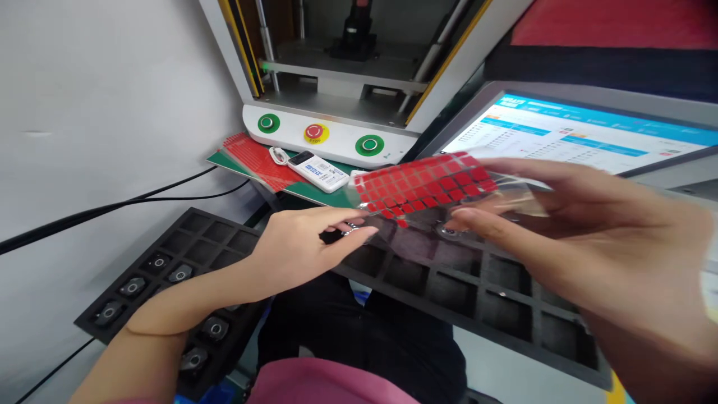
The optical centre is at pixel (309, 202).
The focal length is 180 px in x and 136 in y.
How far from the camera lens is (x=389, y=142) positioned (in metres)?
0.372

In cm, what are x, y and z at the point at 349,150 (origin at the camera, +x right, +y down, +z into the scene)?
(8.9, -15.2, 39.6)

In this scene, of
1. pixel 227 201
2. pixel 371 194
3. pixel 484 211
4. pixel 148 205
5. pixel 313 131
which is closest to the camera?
pixel 484 211

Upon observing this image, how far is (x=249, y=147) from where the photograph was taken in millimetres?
472

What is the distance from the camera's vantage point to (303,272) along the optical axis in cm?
13.2

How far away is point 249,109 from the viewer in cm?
43.3

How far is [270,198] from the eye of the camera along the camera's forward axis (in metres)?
0.766

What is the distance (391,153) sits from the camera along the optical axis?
378 millimetres

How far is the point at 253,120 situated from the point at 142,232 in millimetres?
519

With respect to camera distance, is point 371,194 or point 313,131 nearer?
point 371,194

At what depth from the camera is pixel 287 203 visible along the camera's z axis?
0.798 metres

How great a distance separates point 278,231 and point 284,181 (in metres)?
0.292

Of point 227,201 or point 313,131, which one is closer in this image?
point 313,131

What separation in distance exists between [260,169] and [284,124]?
0.149 meters

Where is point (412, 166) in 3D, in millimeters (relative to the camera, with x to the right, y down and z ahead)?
(77, -36, 133)

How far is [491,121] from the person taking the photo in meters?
0.271

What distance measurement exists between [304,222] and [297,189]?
279 millimetres

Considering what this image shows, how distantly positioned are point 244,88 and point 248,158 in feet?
0.630

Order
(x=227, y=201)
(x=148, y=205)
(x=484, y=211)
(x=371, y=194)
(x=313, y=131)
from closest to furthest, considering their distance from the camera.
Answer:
(x=484, y=211) → (x=371, y=194) → (x=313, y=131) → (x=148, y=205) → (x=227, y=201)

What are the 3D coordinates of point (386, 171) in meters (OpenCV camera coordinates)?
(0.064, -0.034, 0.150)

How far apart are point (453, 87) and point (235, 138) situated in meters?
0.474

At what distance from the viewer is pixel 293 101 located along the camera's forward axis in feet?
1.372
